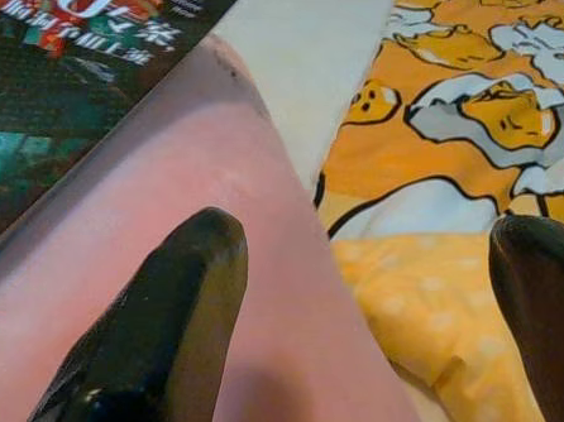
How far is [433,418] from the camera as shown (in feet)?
0.78

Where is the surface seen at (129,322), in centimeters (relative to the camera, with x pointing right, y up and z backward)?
(-1.9, -1.4, -6.9)

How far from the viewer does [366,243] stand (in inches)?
11.77

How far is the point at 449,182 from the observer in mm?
378

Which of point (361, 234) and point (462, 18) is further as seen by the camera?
point (462, 18)

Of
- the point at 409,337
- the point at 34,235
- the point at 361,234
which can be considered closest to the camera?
the point at 34,235

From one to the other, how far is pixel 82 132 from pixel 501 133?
1.235 feet

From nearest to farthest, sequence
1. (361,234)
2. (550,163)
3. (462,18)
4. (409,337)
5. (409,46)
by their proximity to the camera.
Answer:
(409,337) < (361,234) < (550,163) < (409,46) < (462,18)

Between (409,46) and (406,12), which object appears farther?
(406,12)

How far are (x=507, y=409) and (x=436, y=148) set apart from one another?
25.1 cm

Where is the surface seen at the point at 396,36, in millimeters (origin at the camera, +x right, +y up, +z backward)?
(154, 237, -682)

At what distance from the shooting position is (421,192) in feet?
1.21

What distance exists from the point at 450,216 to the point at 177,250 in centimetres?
29.2

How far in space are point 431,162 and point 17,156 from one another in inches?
12.13

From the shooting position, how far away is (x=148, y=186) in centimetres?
18.5

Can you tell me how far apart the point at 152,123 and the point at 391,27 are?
61.3cm

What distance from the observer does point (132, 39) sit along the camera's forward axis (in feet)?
0.70

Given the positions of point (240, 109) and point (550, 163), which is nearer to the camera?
point (240, 109)

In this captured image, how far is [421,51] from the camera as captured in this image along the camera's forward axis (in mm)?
636

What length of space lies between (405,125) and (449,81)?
0.13 meters

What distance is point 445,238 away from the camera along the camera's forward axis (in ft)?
0.96

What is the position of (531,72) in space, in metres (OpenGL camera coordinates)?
(0.297, 0.165, -0.588)

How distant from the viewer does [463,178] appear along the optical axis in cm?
38.5
